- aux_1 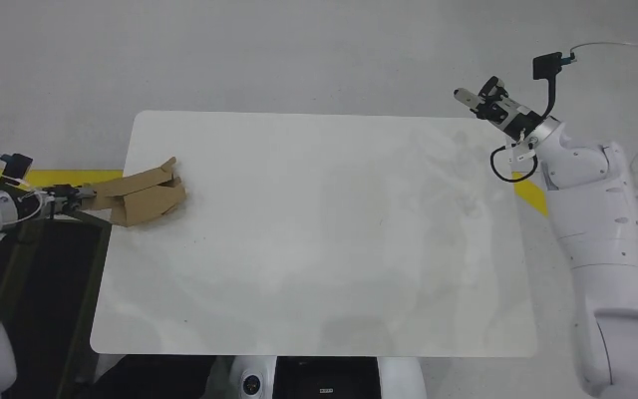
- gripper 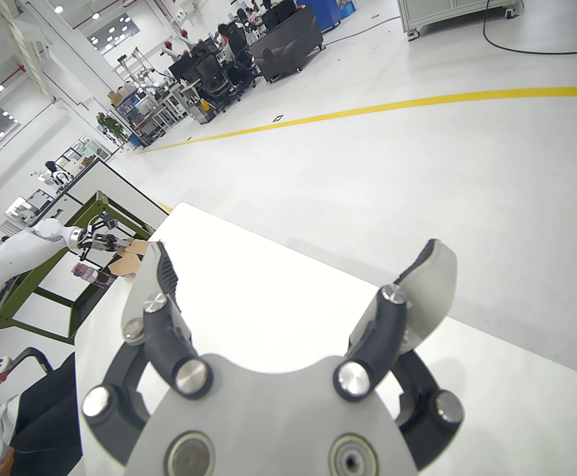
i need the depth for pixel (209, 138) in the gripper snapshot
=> ~3.206 m.
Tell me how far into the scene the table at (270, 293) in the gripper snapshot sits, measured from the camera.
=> ~0.375 m.
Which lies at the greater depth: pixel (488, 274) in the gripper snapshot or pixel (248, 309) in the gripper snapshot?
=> Pixel (488, 274) in the gripper snapshot.
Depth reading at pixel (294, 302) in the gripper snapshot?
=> ~0.340 m.
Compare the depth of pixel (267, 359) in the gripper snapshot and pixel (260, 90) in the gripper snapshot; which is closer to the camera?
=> Pixel (267, 359) in the gripper snapshot.
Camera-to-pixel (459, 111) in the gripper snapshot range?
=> ~1.212 m.
